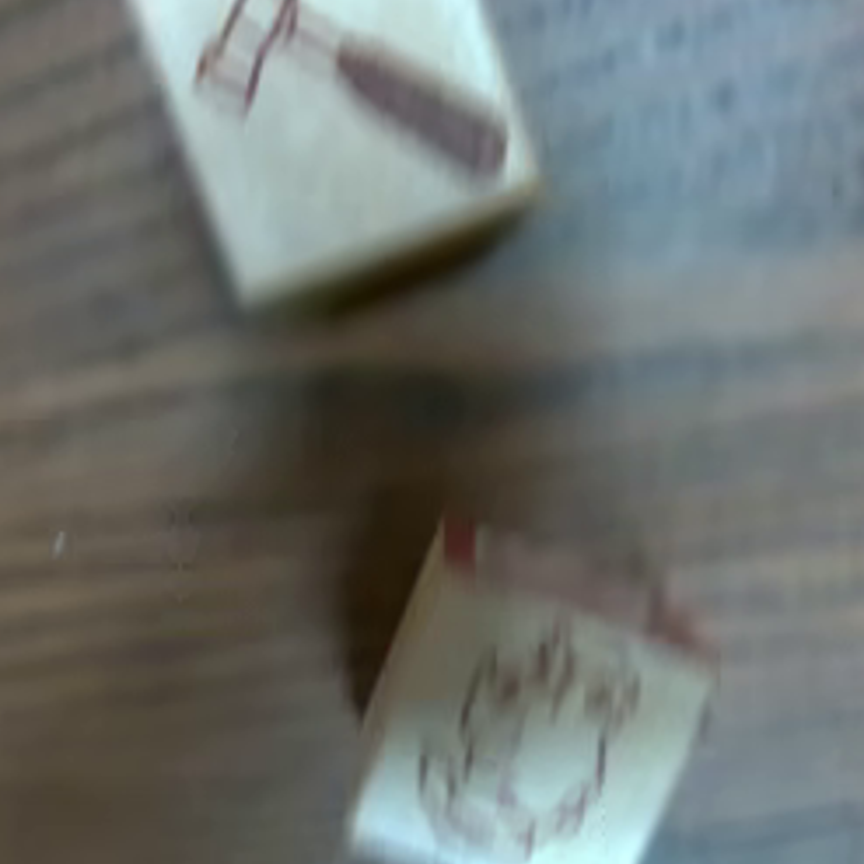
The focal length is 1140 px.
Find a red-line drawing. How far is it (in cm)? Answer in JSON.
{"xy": [404, 106], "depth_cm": 9.8}
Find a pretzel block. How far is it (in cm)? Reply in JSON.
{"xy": [334, 78], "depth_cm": 9.8}
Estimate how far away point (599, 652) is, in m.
0.11
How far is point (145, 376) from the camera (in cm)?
13.5
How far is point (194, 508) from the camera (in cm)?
13.9
